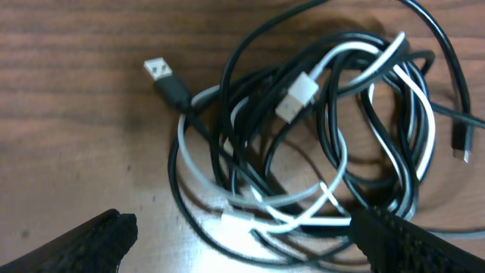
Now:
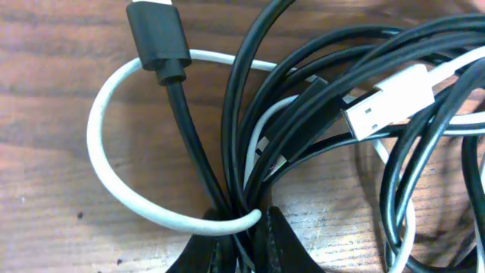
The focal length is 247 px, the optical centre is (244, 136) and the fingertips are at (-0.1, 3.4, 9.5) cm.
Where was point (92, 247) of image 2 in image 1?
[136, 189]
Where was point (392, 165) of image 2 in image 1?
[319, 122]
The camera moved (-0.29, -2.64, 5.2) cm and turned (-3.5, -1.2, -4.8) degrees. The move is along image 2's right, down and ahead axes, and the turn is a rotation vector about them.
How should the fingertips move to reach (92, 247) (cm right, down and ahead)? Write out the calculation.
Same point in image 1: (136, 189)
Lens distortion: small
Corrected for the turn = (136, 189) rotated by (3.5, 1.2, 4.8) degrees = (140, 164)
Disparity in y = 164 − 247 = -83 px
Pixels from centre = 164 − 136 = 28 px
Depth = (focal length × move down − pixels from centre × move ahead) ÷ disparity = (247 × (-2.64) − 28 × 5.2) ÷ (-83) = (-652.08 − 145.6) ÷ (-83) = -797.68 ÷ (-83) = 9.6 cm
Right of the camera = (x − centre x) × depth ÷ focal length = (92 − 244) × 9.6 ÷ 247 = -5.9 cm
Down from the camera = (y − centre y) × depth ÷ focal length = (247 − 136) × 9.6 ÷ 247 = 4.3 cm
Offset = (right, down, depth) − fingertips = (-5.9, 4.3, 9.6) − (-0.1, 3.4, 9.5) = (-5.8, 0.9, 0.1) cm
Would closing now pinch that exact spot? no
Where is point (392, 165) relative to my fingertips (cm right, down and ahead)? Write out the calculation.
Same point in image 1: (319, 122)
Lens distortion: small
Corrected for the turn = (319, 122) rotated by (3.5, 1.2, 4.8) degrees = (327, 113)
Disparity in x = 327 − 392 = -65 px
Pixels from centre = 327 − 244 = 83 px
Depth = (focal length × move right − pixels from centre × move ahead) ÷ disparity = (247 × (-0.29) − 83 × 5.2) ÷ (-65) = (-71.63 − 431.6) ÷ (-65) = -503.23 ÷ (-65) = 7.7 cm
Right of the camera = (x − centre x) × depth ÷ focal length = (392 − 244) × 7.7 ÷ 247 = 4.6 cm
Down from the camera = (y − centre y) × depth ÷ focal length = (165 − 136) × 7.7 ÷ 247 = 0.9 cm
Offset = (right, down, depth) − fingertips = (4.6, 0.9, 7.7) − (-0.1, 3.4, 9.5) = (4.7, -2.5, -1.8) cm
Would closing now pinch that exact spot? no
